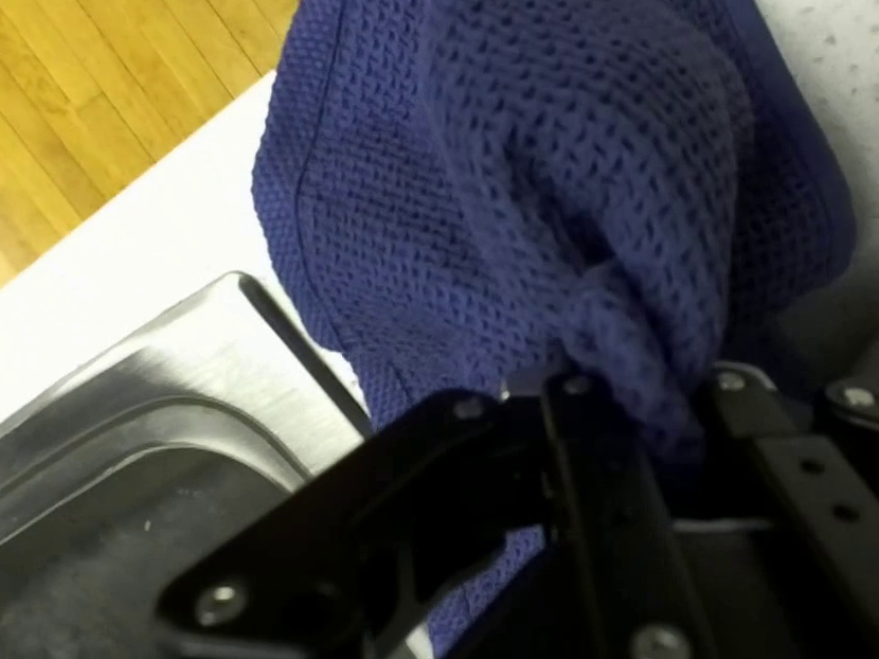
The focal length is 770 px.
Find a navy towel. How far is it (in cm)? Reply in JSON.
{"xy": [552, 189], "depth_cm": 14.3}
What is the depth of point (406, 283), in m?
0.187
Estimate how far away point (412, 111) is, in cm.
19.6
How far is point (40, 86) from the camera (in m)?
1.207
